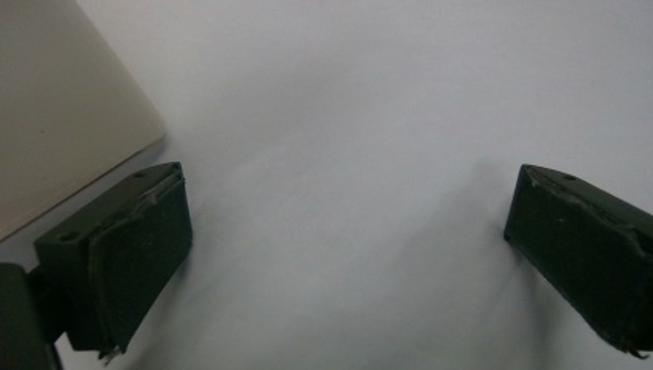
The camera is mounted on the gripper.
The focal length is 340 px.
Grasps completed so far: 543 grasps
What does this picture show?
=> Two dark gripper fingers reach in from the lower left and the right over a plain pale surface, with part of an off-white object at the upper left.
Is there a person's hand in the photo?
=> No, there isn't a hand in the photo.
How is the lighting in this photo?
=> The lighting is dim and soft, with faint shadows on the pale surface.
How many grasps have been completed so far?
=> So far, 543 grasps have been completed.
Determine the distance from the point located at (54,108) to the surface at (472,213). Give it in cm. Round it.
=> 14 cm.
